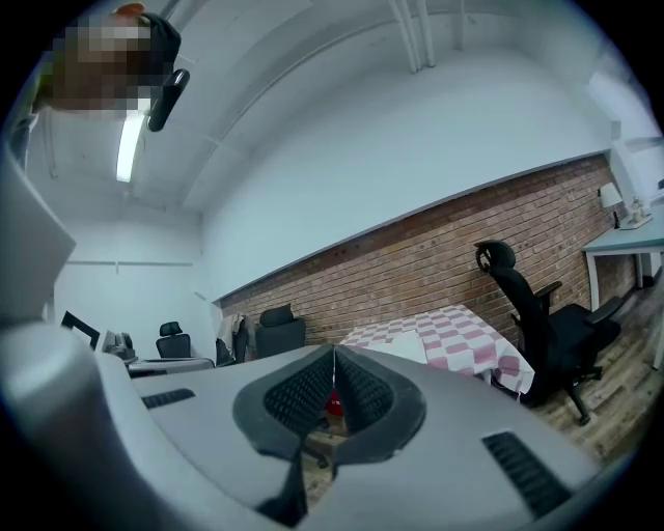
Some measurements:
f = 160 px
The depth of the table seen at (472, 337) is 0.458 m.
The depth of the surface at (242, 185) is 1.768 m.
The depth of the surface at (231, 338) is 1.403 m.
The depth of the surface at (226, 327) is 1.476 m.
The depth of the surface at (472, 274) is 0.844 m.
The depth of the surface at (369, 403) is 0.066 m.
